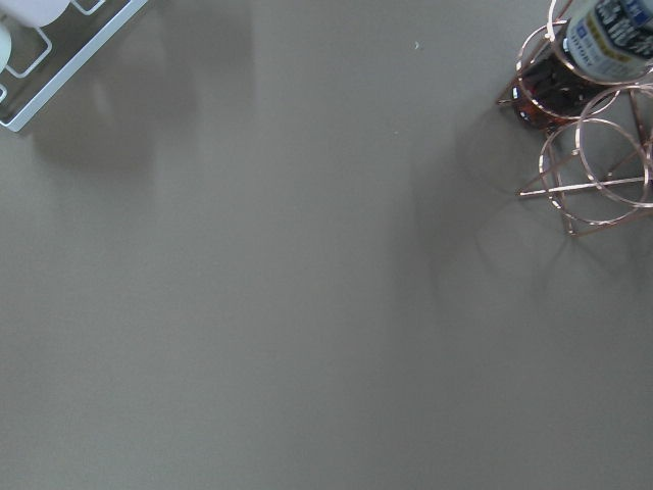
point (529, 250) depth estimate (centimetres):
42
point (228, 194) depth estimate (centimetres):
43
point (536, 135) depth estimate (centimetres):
44
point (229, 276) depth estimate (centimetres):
42
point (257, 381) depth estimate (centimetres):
40
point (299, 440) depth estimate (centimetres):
39
